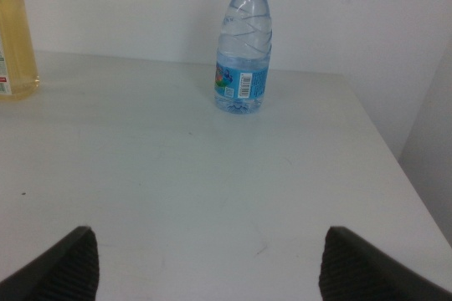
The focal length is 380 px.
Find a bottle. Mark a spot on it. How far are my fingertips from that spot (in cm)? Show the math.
Where the fingertips would meet: at (210, 254), depth: about 11.9 cm
Bottle: at (243, 51), depth: about 44.1 cm
Forward = object depth - fingertip depth = 44.1 - 11.9 = 32.2 cm
Right of the fingertips: about 5.9 cm
Down from the fingertips: about -15.0 cm
Distance = sqrt(forward^2 + right^2 + down^2) = sqrt(32.2^2 + 5.9^2 + (-15.0)^2) = 36.0 cm
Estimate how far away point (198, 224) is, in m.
0.31
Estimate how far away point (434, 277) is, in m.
0.28
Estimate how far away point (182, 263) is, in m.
0.28
